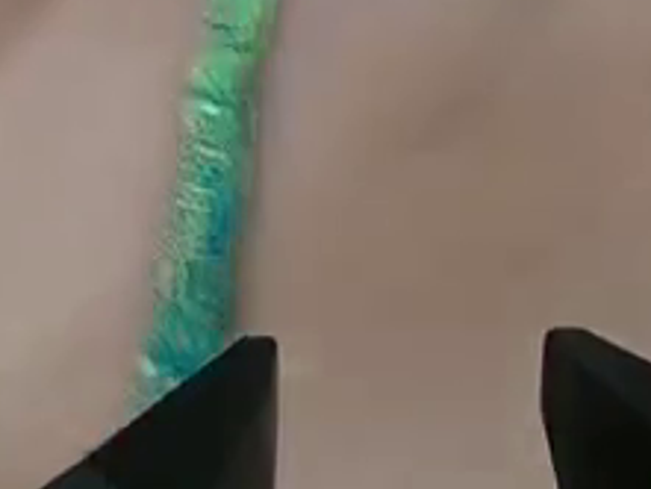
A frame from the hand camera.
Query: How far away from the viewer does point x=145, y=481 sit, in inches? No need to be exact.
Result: roughly 3 inches
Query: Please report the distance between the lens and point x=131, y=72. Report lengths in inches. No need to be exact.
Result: roughly 6 inches
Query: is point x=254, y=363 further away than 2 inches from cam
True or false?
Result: true
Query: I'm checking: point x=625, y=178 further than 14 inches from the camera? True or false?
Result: false
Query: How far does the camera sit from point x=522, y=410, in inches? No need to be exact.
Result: roughly 6 inches
